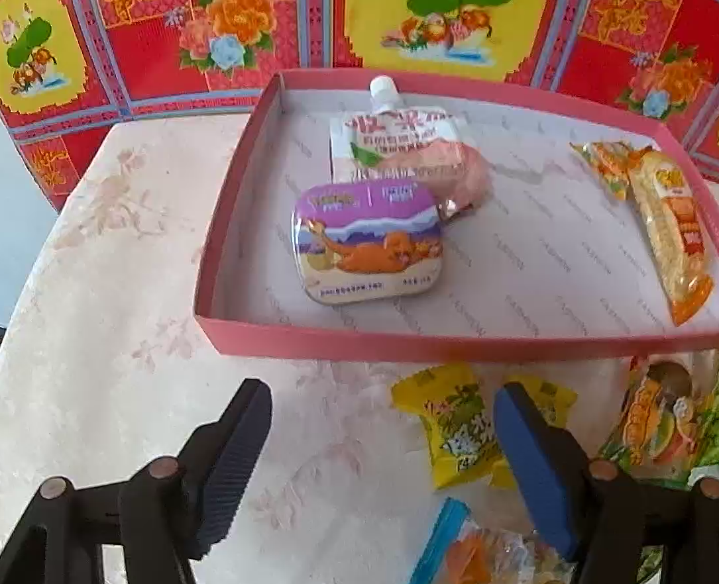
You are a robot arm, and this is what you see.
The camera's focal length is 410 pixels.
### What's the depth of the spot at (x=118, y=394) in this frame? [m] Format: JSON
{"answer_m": 0.144}

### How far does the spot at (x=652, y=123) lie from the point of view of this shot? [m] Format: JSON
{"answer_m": 0.217}

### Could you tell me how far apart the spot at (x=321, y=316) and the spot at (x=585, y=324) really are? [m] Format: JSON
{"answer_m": 0.120}

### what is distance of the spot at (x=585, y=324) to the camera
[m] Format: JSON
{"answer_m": 0.167}

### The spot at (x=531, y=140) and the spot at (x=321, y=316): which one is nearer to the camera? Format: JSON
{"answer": "spot at (x=321, y=316)"}

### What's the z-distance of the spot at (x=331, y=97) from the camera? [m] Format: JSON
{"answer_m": 0.230}

